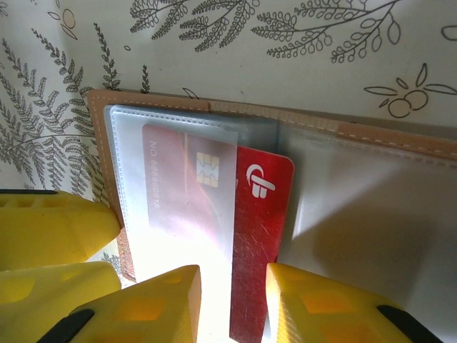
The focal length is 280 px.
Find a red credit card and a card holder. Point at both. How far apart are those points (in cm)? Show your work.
Red credit card: at (260, 236), depth ≈ 8.9 cm
Card holder: at (371, 136), depth ≈ 7.1 cm
Offset in the image plane ≈ 4.0 cm
Depth offset = 8.9 - 7.1 = 1.8 cm
Total distance = sqrt(offset in the image plane^2 + depth offset^2) = sqrt(4.0^2 + 1.8^2) = 4.4 cm
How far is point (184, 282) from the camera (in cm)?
7.6
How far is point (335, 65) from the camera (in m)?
0.075
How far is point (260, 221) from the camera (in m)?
0.087
